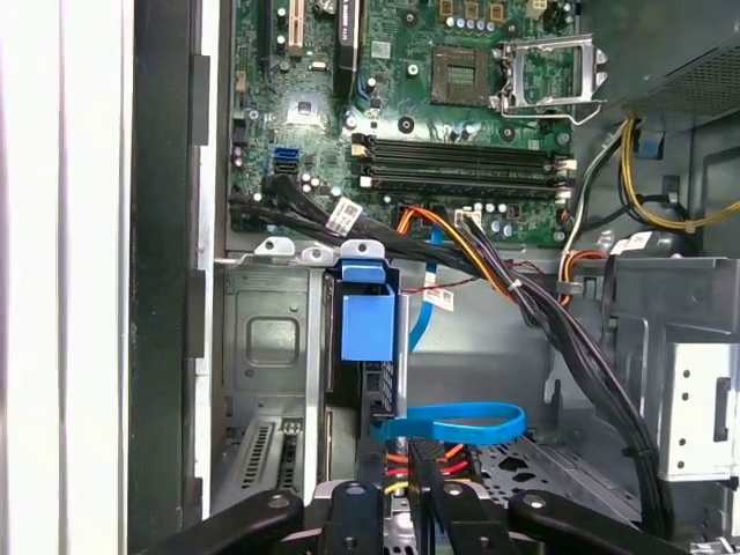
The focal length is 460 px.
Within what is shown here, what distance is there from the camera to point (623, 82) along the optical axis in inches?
11.64

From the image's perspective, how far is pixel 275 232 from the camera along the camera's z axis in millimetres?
316

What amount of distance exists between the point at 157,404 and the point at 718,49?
1.001 feet

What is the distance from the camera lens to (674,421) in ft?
0.65

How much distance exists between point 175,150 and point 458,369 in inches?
10.48

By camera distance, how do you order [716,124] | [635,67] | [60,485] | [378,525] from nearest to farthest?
1. [378,525]
2. [60,485]
3. [635,67]
4. [716,124]

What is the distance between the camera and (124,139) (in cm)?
15.5

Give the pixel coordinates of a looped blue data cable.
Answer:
(456, 417)

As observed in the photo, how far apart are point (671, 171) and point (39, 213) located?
16.34 inches

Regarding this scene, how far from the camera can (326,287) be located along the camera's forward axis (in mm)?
186

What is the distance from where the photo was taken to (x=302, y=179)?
1.022 feet

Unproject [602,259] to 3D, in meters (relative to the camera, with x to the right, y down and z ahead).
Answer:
(0.151, -0.016, 0.293)

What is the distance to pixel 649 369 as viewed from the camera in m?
0.26

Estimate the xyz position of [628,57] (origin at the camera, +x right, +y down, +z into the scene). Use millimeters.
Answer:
(167, -146, 291)

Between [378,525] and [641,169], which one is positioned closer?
[378,525]

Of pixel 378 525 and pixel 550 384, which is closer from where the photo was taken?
pixel 378 525

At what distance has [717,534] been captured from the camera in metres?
0.21

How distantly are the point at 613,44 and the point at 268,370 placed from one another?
328 millimetres
